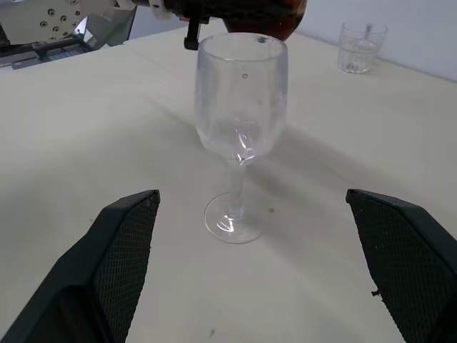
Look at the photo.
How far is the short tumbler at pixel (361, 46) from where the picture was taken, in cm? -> 52.7 centimetres
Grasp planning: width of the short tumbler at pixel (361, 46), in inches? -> 2.9 inches
